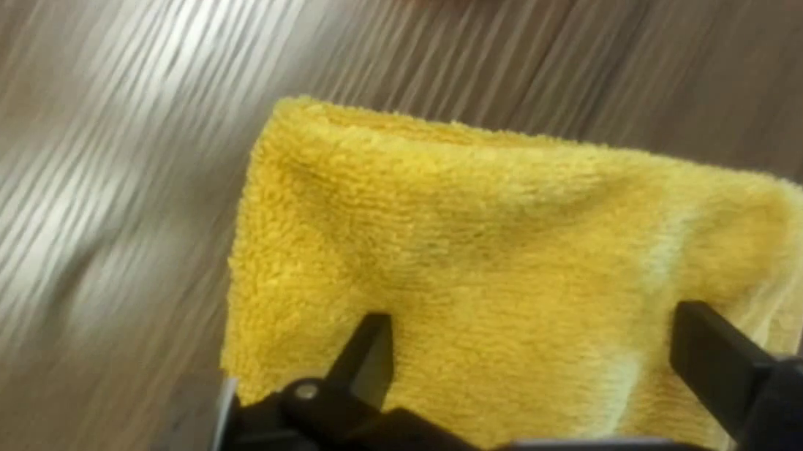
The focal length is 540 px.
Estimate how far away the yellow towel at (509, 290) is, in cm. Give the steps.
Real size ≈ 17.2 cm
Opposite edges: (232, 245), (800, 338)
Size in the image = √((800 − 232)² + (338 − 245)²) = 576 px
Depth = focal length × real size ÷ size in the image = 540 × 17.2 ÷ 576 = 16.1 cm
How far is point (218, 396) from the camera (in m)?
0.103
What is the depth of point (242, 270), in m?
0.147
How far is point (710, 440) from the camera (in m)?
0.161
